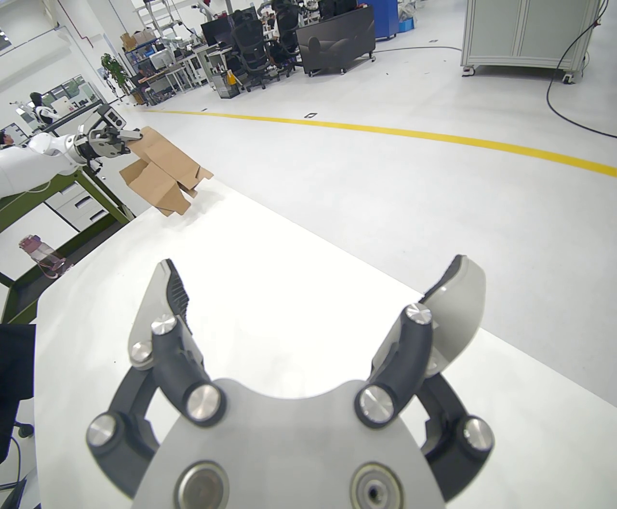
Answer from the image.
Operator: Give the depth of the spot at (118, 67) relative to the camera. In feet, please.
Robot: 11.4 feet
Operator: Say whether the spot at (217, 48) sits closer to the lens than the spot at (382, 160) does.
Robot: No
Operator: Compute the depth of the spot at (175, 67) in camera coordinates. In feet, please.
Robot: 11.4 feet
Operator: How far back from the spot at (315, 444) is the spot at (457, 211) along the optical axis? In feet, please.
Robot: 3.6 feet
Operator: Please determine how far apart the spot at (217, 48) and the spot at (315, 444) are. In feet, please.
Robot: 13.2 feet
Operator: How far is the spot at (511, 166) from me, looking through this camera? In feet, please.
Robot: 4.1 feet
